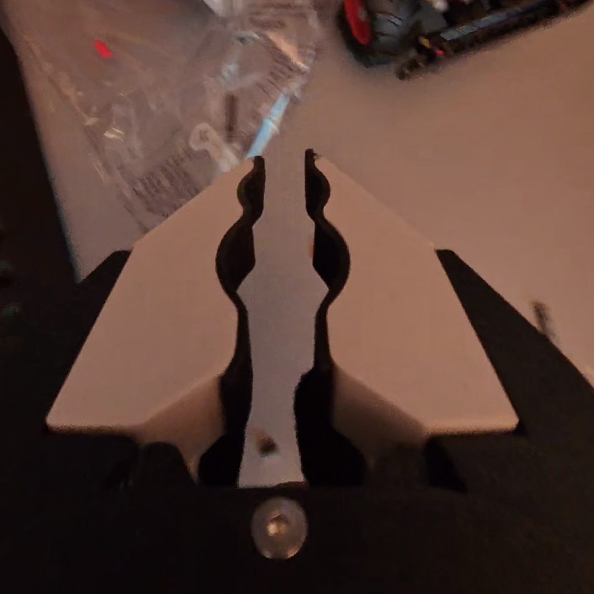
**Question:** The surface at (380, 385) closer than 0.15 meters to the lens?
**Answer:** Yes.

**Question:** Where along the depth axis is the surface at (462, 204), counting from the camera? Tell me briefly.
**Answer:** Maybe 0.246 meters.

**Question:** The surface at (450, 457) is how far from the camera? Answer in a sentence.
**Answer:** I'd estimate 0.066 meters.

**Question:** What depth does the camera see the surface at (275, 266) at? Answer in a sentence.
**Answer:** The surface at (275, 266) sits about 0.244 meters away.

